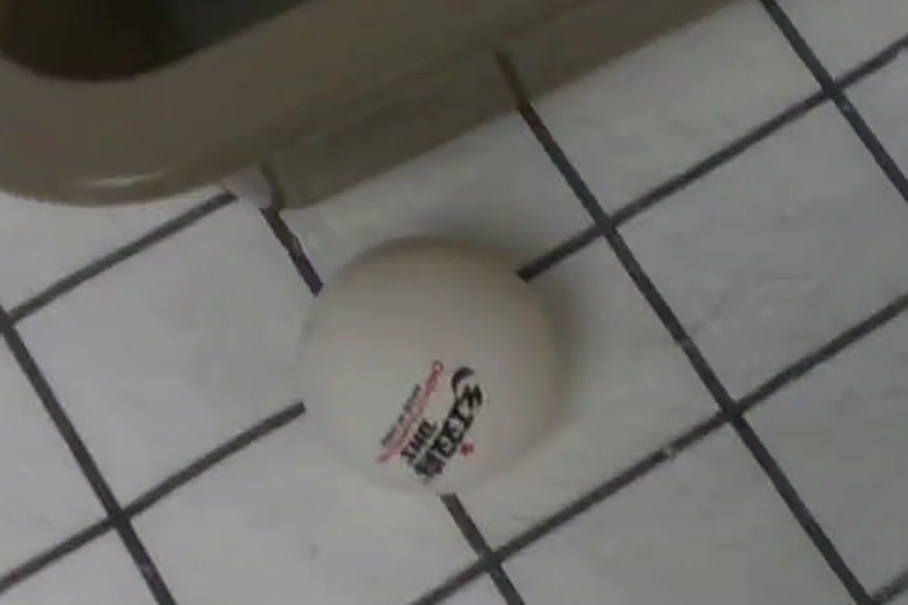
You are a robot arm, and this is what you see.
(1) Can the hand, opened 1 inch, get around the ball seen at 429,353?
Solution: no
